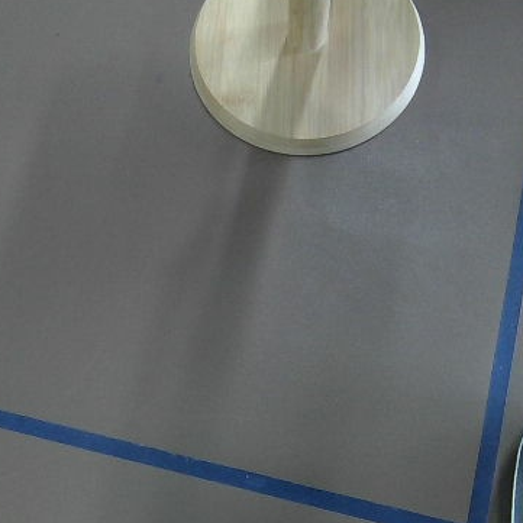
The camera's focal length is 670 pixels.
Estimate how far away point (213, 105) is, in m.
0.427
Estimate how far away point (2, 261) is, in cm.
41.4
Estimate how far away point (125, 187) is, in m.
0.422
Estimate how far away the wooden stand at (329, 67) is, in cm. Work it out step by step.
Actual size ≈ 14.7 cm
Edges: (191, 67), (422, 67)
Size in pixels = 422 - 191 = 231 px
Depth = focal length × actual size / size in pixels = 670 × 14.7 / 231 = 42.6 cm
